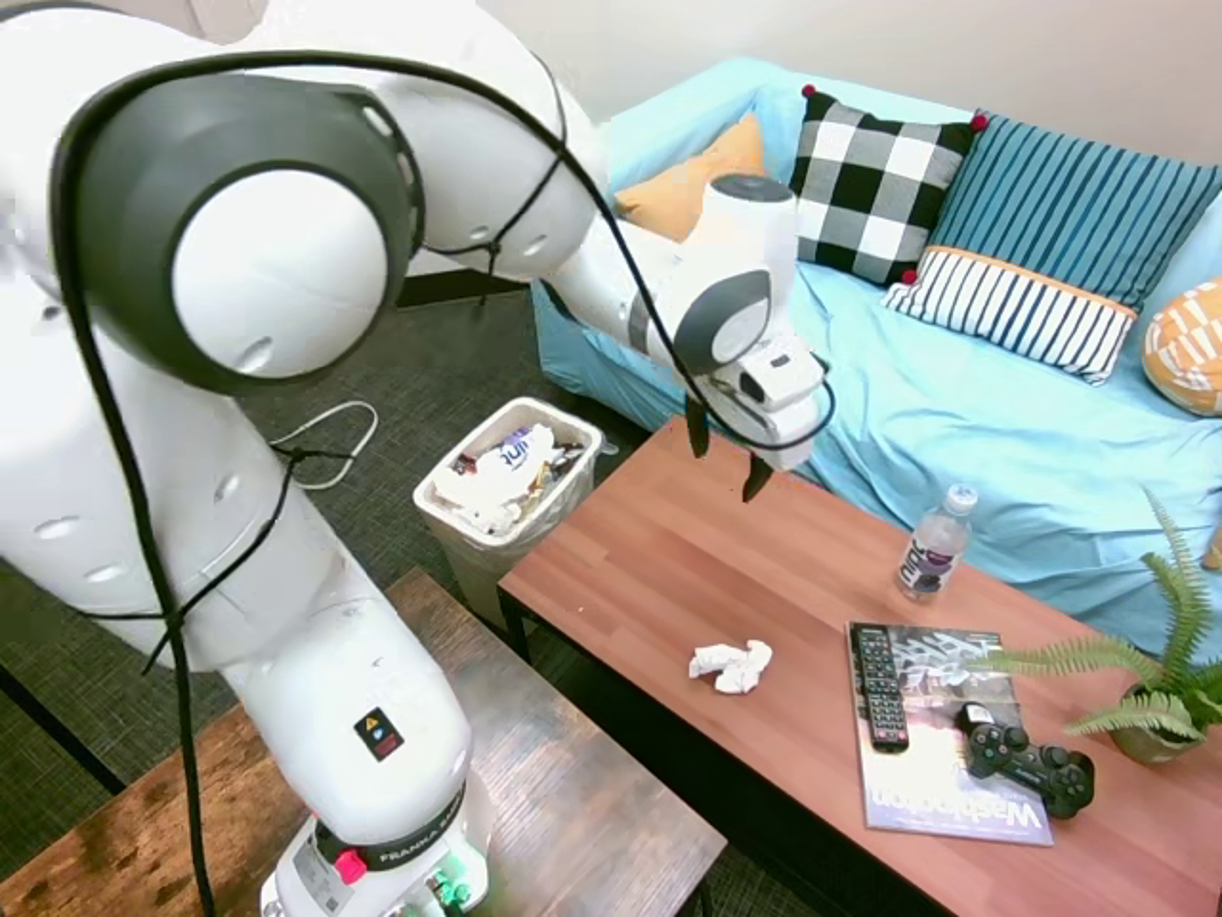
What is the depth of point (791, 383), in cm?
65.8
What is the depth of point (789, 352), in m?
0.68
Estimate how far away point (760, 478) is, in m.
0.78
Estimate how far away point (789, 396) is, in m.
0.66
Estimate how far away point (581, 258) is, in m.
0.60
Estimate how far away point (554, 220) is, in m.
0.38
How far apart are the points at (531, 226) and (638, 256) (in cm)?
22.8
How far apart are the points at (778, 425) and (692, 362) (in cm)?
13.3
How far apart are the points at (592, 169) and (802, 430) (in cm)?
37.6
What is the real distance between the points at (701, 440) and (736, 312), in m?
0.29
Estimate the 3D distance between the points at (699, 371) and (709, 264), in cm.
8.4
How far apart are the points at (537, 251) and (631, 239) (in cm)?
22.9
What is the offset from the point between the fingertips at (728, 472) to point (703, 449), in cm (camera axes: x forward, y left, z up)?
1.8, 2.6, 2.6
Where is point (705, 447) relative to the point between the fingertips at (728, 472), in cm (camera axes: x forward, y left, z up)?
1.8, 2.4, 2.9
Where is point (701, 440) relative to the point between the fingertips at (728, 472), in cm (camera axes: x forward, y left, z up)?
0.5, 3.0, 3.7
